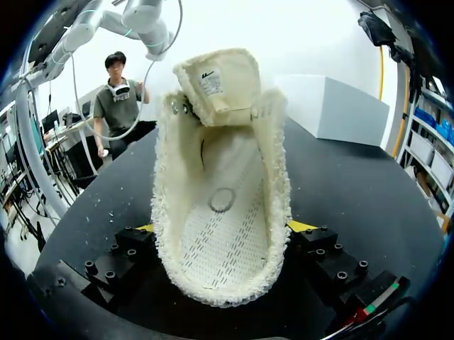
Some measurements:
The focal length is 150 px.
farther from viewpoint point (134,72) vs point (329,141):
Point (134,72).
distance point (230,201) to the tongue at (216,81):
127 mm.
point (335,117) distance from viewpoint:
259 mm.
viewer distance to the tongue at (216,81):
145 mm.
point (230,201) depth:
131 mm.
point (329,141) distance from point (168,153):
332 mm.
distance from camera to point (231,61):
126 mm.
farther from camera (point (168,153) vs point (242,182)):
Point (242,182).
